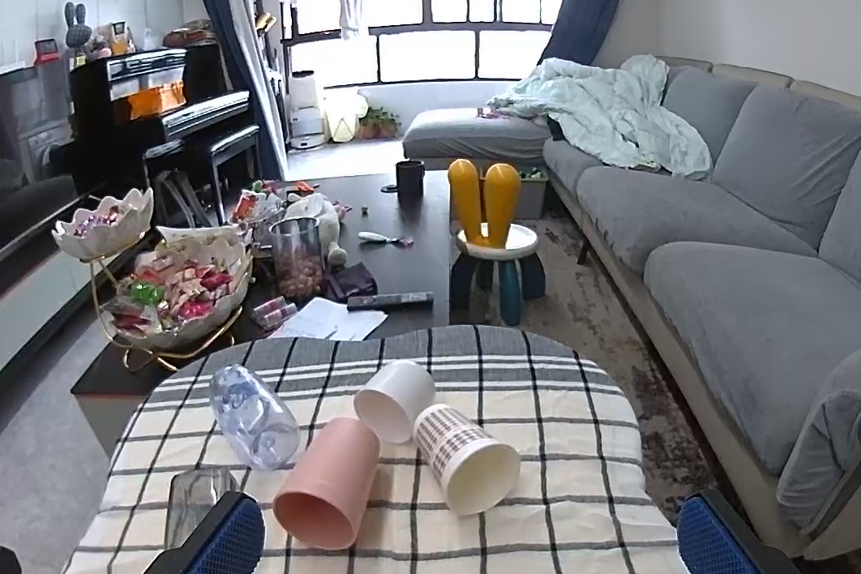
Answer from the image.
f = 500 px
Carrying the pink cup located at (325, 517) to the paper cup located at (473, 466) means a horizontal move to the right in the frame.
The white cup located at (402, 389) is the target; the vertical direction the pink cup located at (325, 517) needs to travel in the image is up.
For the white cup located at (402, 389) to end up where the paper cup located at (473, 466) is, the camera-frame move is 0.07 m to the right, 0.06 m down and 0.07 m back.
